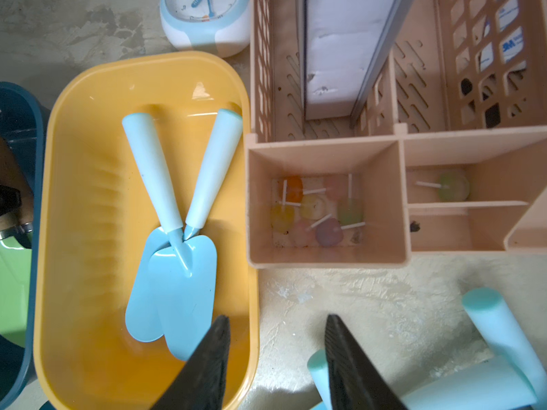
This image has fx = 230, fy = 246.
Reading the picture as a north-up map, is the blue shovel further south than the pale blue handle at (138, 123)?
yes
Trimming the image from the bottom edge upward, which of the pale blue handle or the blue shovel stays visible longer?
the pale blue handle
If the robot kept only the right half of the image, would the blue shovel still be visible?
no
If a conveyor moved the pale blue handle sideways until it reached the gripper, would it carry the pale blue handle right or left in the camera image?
right
